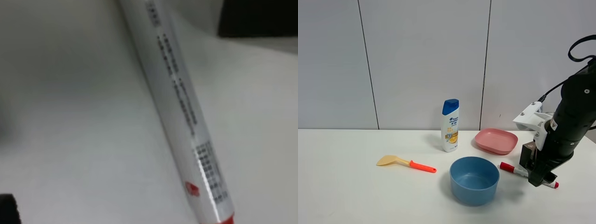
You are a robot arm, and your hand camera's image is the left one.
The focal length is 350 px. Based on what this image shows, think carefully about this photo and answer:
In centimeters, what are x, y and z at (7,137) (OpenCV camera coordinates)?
(-5.3, 1.0, 13.8)

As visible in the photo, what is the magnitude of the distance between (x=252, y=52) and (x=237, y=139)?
0.043 meters

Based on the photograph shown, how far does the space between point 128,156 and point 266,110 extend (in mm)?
74

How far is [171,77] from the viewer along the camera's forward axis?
0.142 m

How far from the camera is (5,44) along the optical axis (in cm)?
13.3

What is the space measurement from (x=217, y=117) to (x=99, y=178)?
61 millimetres

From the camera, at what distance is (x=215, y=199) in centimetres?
15.5

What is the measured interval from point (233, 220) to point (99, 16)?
0.364ft

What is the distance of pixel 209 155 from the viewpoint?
15.1 centimetres

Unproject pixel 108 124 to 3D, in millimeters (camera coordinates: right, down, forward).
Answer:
(-17, 5, 150)

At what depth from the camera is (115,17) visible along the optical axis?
14.3 cm

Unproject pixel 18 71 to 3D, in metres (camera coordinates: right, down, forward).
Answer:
(-0.049, -0.015, 0.136)

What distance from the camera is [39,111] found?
0.140 meters

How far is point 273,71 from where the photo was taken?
0.562 ft

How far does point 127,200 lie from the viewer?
0.158 meters

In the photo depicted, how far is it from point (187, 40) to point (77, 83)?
51mm

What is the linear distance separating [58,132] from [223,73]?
7.8cm

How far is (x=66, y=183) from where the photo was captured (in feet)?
0.486
